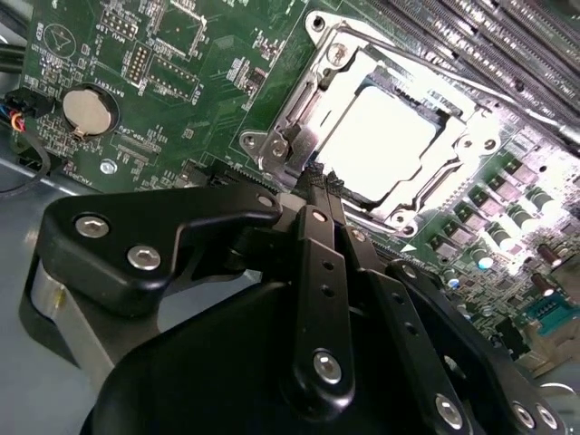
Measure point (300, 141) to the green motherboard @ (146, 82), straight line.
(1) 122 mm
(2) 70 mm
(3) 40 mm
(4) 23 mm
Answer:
(2)
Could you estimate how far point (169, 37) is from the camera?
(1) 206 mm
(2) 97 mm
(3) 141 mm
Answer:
(3)
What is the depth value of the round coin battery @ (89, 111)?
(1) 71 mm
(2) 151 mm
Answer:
(2)
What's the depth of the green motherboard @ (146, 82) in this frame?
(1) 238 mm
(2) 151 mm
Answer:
(2)
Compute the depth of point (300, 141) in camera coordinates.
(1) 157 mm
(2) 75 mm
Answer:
(1)
